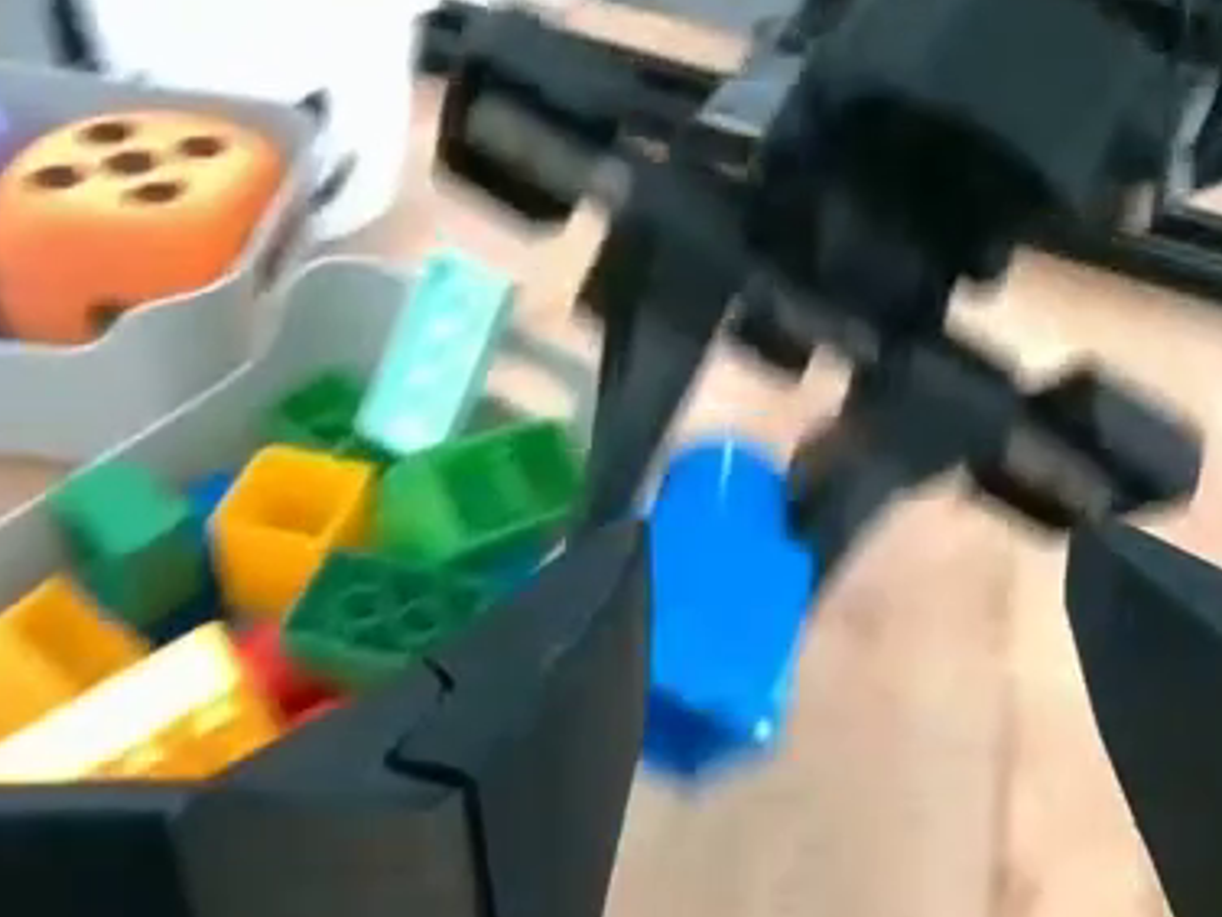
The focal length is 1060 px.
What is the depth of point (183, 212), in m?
0.349
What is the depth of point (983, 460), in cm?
21.7
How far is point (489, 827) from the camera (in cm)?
6.2
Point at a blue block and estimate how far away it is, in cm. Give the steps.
Pixel: (716, 596)
Endpoints: (728, 766), (732, 437)
Apparent size = sqrt((732 - 728)^2 + (766 - 437)^2) = 329 px
True size: about 6.4 cm
Distance = focal length * true size / apparent size = 1060 * 6.4 / 329 = 20.6 cm
